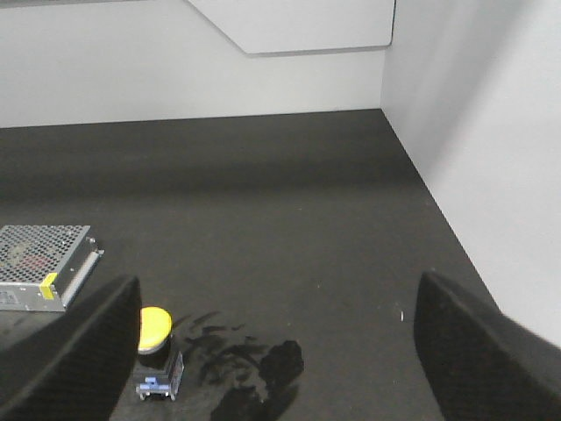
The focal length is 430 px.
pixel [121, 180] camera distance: 26.5 in.
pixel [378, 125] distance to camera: 31.4 in.
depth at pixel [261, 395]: 14.5 in.
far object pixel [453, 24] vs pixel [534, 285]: Pixel [453, 24].
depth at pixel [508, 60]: 15.7 in.
